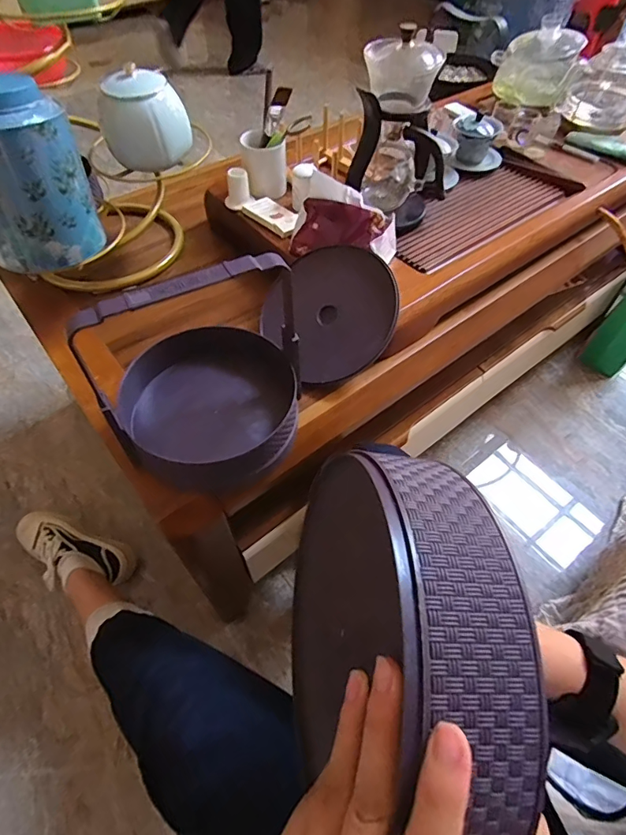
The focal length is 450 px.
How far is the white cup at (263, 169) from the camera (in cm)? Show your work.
Edges: (258, 129), (260, 198)
Physical span ≈ 12.0 cm
Apparent span = √((260 − 258)² + (198 − 129)²) = 69 px
Depth = focal length × physical span ÷ apparent span = 450 × 12.0 ÷ 69 = 78.3 cm
